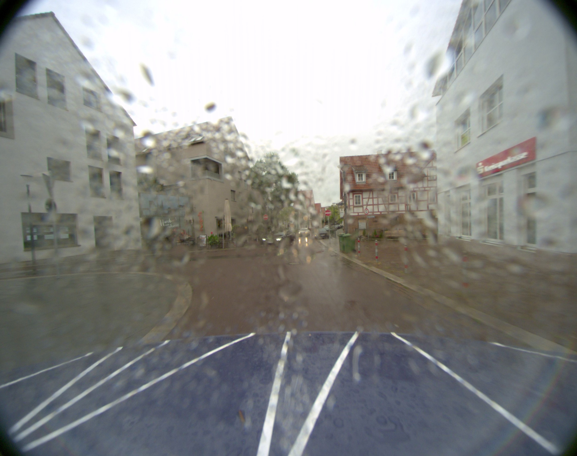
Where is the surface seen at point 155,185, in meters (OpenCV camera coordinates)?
(-13.27, -4.43, 20.01)

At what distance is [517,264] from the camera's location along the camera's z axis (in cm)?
680

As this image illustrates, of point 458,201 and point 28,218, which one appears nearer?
point 458,201

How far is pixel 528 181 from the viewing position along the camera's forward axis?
21.6 ft

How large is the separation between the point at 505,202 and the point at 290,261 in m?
8.50

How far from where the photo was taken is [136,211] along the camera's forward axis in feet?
59.9

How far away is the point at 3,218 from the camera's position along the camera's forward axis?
1136 centimetres

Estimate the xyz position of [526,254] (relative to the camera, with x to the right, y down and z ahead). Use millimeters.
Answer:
(7676, 798, 6577)

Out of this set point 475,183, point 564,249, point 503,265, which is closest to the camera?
point 564,249

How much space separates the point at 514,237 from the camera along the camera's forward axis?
6.88 metres

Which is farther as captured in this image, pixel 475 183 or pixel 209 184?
pixel 209 184

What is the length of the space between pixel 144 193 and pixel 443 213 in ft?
78.7

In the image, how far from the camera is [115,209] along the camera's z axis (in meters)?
16.6

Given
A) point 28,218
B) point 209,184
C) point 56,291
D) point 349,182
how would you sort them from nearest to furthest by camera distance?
point 56,291, point 28,218, point 209,184, point 349,182

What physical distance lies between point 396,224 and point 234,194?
69.7 feet

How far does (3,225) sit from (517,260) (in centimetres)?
2409

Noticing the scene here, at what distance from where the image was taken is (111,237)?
16568 mm

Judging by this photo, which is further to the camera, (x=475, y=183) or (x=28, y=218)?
(x=28, y=218)

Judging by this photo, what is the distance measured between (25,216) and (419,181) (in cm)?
3352

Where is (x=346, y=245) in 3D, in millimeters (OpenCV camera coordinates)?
(3239, 861, 11506)

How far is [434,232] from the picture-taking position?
69.7 feet

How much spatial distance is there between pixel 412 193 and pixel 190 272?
2480 centimetres

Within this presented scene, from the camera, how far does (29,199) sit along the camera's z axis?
11.9 m
